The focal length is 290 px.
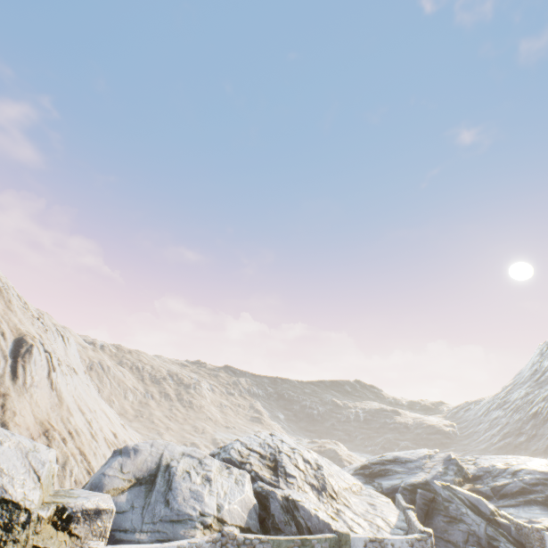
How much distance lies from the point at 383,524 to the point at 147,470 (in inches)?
691

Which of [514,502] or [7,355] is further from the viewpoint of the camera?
[7,355]

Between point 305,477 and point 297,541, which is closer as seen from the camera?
point 297,541

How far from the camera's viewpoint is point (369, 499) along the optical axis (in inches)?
1016

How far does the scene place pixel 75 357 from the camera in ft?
221

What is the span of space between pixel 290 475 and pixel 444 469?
19051 millimetres

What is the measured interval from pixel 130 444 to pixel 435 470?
30.4 m

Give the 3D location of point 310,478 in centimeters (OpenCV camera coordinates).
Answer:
(298, 1687, 2368)

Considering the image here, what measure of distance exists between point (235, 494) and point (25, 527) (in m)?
10.4

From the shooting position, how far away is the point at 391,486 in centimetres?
2948

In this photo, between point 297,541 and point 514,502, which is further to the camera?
point 514,502

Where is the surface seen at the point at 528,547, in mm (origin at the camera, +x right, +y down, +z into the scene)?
(19203, 20622, 21928)

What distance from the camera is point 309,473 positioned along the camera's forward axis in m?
24.5

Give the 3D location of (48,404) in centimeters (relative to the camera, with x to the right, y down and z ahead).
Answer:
(-2449, 1419, 3077)

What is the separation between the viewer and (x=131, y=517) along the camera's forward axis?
46.2 ft

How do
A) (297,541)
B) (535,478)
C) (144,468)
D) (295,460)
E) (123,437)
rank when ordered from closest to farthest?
1. (297,541)
2. (144,468)
3. (295,460)
4. (535,478)
5. (123,437)

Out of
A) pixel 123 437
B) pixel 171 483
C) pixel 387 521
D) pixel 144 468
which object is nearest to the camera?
pixel 171 483

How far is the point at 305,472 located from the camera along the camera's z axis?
24336 millimetres

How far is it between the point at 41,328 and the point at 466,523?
57228mm

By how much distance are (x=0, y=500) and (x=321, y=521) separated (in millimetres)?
16032

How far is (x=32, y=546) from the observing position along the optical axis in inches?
406

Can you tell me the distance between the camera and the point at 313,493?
2222cm

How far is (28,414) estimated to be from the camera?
2766 cm
